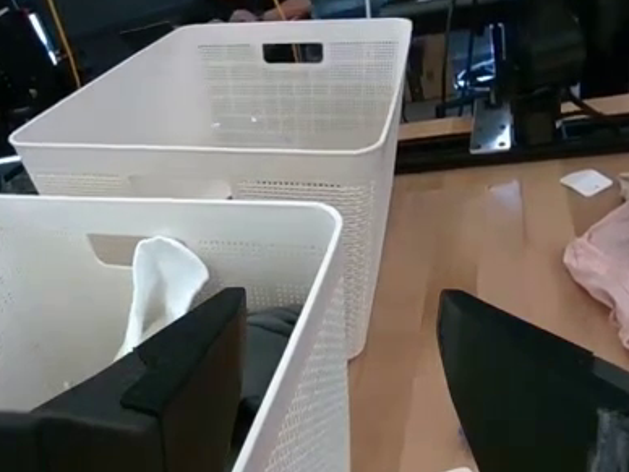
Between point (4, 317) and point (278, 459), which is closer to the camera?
point (278, 459)

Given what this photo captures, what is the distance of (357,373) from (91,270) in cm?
24.1

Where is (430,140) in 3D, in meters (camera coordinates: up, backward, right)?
(0.143, -0.793, 0.171)

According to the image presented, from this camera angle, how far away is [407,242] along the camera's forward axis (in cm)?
61.5

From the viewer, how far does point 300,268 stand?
308 millimetres

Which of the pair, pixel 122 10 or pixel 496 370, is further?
pixel 122 10

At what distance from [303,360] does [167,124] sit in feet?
1.569

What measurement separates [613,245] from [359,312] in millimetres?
263

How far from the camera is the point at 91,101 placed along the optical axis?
1.608 feet

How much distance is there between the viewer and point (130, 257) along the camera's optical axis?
1.147 feet

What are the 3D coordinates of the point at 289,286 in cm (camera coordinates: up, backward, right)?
(-3.0, -31.8, -1.6)

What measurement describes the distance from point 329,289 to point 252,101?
0.507 meters

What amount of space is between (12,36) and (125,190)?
2.122 metres

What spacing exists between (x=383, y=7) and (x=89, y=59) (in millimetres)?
1835

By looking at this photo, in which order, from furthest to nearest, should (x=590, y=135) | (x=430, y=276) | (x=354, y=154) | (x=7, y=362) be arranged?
(x=590, y=135), (x=430, y=276), (x=7, y=362), (x=354, y=154)

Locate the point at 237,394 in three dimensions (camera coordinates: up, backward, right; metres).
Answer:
(-0.029, -0.096, -0.014)

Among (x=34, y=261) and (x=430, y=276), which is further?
(x=430, y=276)

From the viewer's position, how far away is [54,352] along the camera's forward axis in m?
0.422

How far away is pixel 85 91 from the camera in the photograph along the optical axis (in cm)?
48.4

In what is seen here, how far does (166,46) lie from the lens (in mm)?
633

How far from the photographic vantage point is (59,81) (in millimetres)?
2103

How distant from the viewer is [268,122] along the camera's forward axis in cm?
70.6

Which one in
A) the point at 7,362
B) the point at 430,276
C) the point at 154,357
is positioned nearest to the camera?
the point at 154,357
